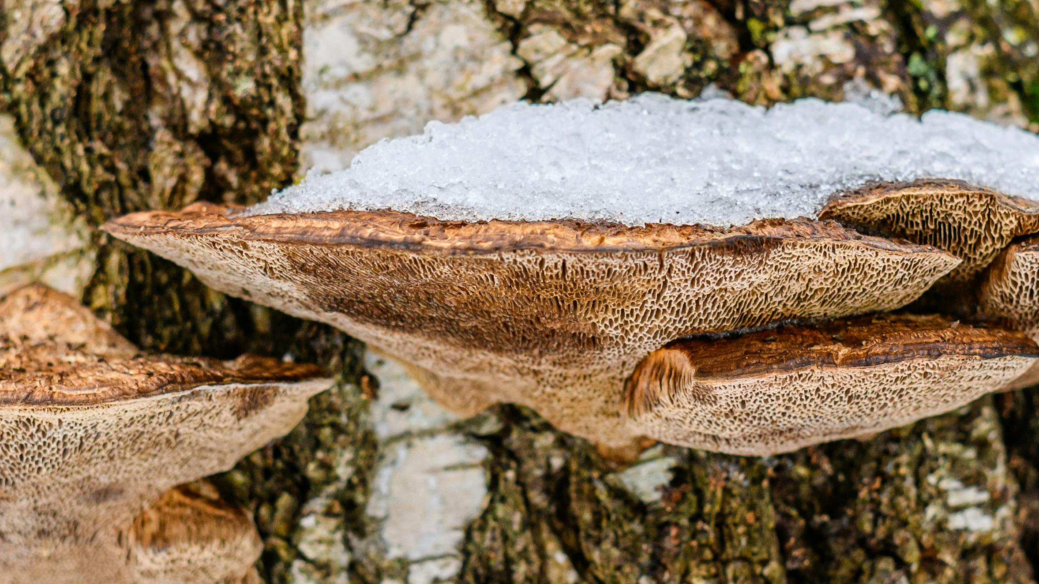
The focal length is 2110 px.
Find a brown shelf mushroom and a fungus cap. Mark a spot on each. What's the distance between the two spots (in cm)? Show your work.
Brown shelf mushroom: at (728, 307), depth ≈ 28.2 cm
Fungus cap: at (533, 289), depth ≈ 27.3 cm
Gap across the image ≈ 2.6 cm
Depth gap = 28.2 − 27.3 = 0.9 cm
Total distance = √(gap across the image² + depth gap²) = √(2.6² + 0.9²) = 2.8 cm
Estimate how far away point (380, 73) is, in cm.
32.2
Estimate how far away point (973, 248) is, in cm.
29.8
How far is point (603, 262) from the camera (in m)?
0.27
